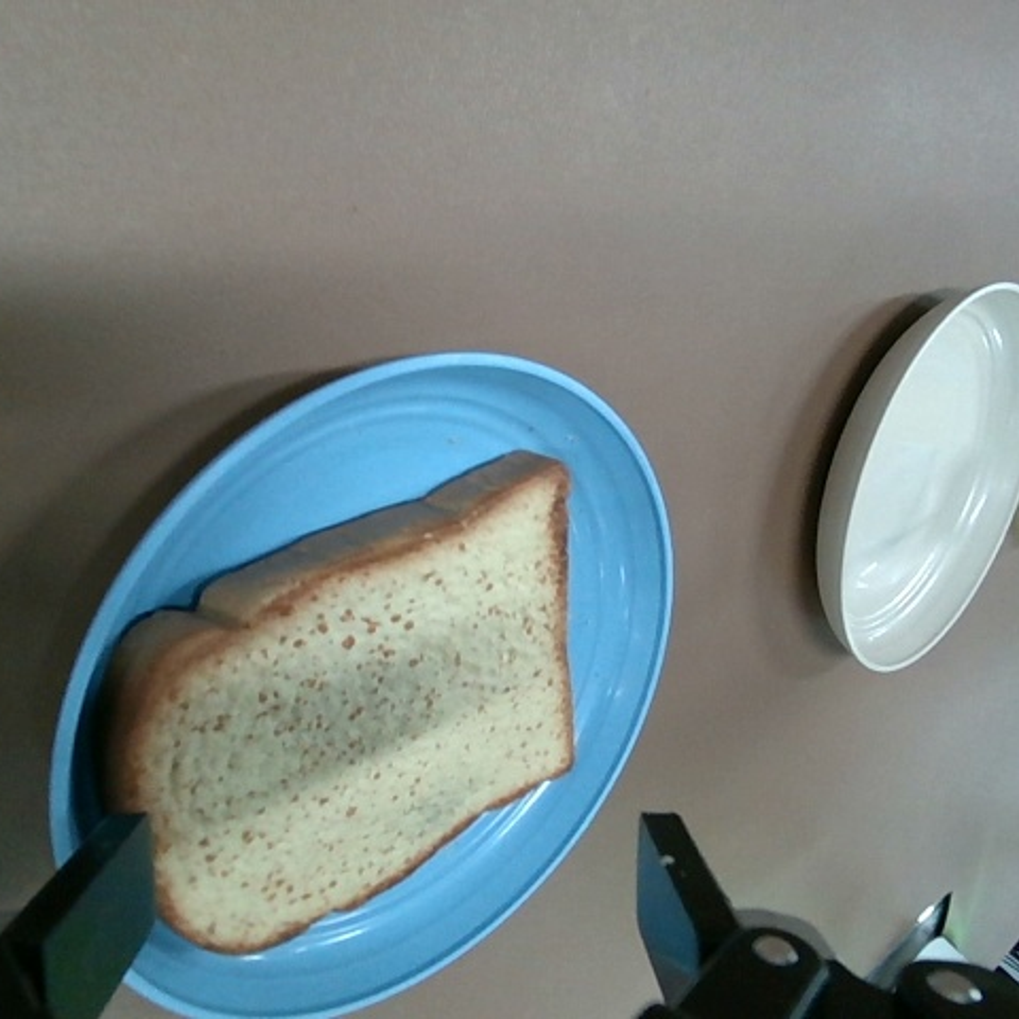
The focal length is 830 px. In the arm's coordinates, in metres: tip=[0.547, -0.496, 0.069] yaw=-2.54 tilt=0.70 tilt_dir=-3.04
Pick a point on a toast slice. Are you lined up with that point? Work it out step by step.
Toast slice: pixel (361, 691)
Spot straight below the gripper: (283, 708)
Error right in the picture ≈ 0.022 m
Error up in the picture ≈ -0.004 m
Picture right, in the arm's axes = (cos(yaw), sin(yaw)) = (cos(-2.54), sin(-2.54)) = (-0.824, -0.566)
Picture up, in the arm's axes = (-sin(yaw), cos(yaw)) = (0.566, -0.824)
Move = error right × picture right + error up × picture up = 0.022 × (-0.824, -0.566) + (-0.004) × (0.566, -0.824) = (-0.020, -0.009) m
Goal = tip + move = (0.547, -0.496) + (-0.020, -0.009) = (0.527, -0.505) m
Distance to move = √((-0.020)² + (-0.009)²) = 0.022 m
Lined up (within 0.02 m)? 0.022 ≥ 0.02, so no
